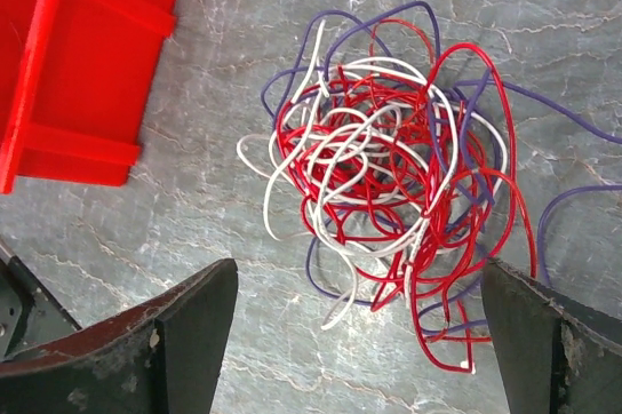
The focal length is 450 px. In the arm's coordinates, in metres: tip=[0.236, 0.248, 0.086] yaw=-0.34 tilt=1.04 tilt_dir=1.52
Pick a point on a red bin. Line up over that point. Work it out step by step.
Red bin: at (87, 21)
Going straight down, the gripper lands at: (409, 267)
Error right in the picture ≈ -0.178 m
Error up in the picture ≈ 0.140 m
Picture right, in the arm's axes = (cos(yaw), sin(yaw)) = (cos(-0.34), sin(-0.34)) = (0.943, -0.333)
Picture up, in the arm's axes = (-sin(yaw), cos(yaw)) = (0.333, 0.943)
Move = error right · picture right + error up · picture up = -0.178 · (0.943, -0.333) + 0.140 · (0.333, 0.943) = (-0.121, 0.191) m
Goal = tip + move = (0.236, 0.248) + (-0.121, 0.191) = (0.115, 0.439) m
Length of the move = √((-0.121)² + 0.191²) = 0.226 m
Lined up already (within 0.02 m)? 0.226 ≥ 0.02, so no
